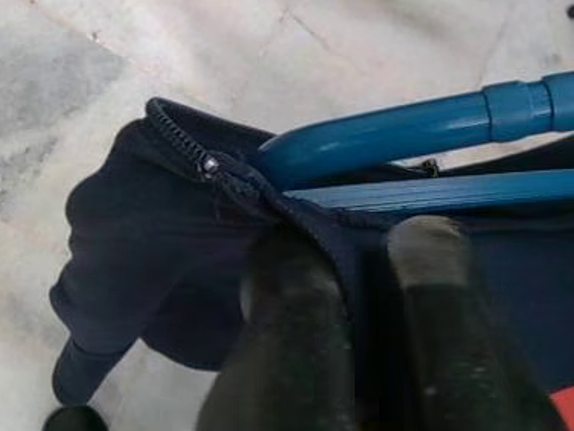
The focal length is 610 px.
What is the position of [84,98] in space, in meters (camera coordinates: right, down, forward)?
(-0.236, -0.137, 0.716)

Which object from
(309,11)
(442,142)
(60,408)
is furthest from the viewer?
(309,11)

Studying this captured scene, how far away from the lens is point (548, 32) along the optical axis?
3.293ft

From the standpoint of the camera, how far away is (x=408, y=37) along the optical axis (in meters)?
0.901

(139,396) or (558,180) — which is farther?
(139,396)

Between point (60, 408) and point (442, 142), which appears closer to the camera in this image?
point (442, 142)

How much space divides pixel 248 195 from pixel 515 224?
71mm

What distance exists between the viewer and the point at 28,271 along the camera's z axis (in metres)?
0.657

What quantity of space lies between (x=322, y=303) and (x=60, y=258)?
0.649 metres

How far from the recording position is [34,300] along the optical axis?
653 millimetres

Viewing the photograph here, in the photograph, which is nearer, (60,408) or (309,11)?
(60,408)

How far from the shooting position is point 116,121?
2.371 ft

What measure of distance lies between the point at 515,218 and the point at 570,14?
1051 mm

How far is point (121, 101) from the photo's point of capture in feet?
2.395

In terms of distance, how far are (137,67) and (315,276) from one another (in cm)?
72.0

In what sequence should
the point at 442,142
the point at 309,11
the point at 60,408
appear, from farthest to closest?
1. the point at 309,11
2. the point at 60,408
3. the point at 442,142

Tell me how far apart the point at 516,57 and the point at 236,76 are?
47.7cm

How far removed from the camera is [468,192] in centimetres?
12.5

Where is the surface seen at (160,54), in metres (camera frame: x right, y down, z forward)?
(-0.156, -0.200, 0.760)

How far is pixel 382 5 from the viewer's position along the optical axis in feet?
2.933

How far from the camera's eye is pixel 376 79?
0.867 metres

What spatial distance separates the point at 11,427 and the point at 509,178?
63.6 cm

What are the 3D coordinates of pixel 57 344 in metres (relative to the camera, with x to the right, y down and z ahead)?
(-0.246, 0.138, 0.654)
